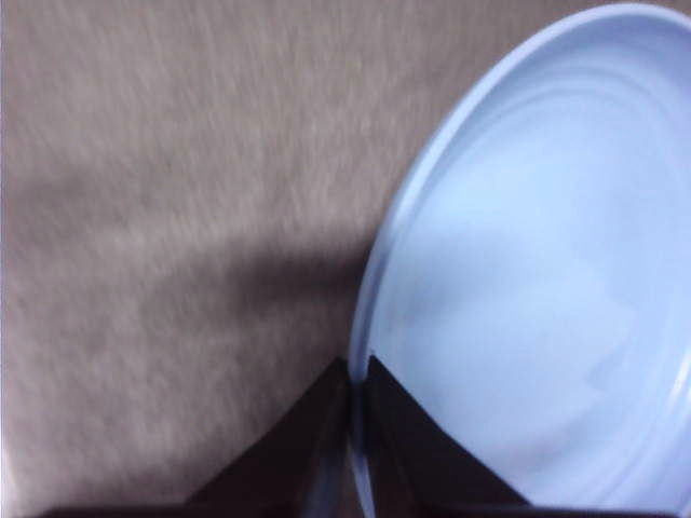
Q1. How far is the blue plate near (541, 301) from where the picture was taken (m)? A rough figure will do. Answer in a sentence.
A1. The blue plate near (541, 301) lies at roughly 0.16 m from the camera.

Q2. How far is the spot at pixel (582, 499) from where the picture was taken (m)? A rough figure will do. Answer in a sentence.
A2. The spot at pixel (582, 499) lies at roughly 0.17 m from the camera.

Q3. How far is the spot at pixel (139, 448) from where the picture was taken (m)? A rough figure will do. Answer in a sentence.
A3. The spot at pixel (139, 448) lies at roughly 0.13 m from the camera.

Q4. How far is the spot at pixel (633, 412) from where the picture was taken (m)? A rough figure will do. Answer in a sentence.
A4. The spot at pixel (633, 412) lies at roughly 0.18 m from the camera.

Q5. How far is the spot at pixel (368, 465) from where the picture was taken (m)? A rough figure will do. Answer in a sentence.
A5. The spot at pixel (368, 465) lies at roughly 0.11 m from the camera.

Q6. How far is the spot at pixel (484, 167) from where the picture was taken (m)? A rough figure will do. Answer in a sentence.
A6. The spot at pixel (484, 167) lies at roughly 0.15 m from the camera.

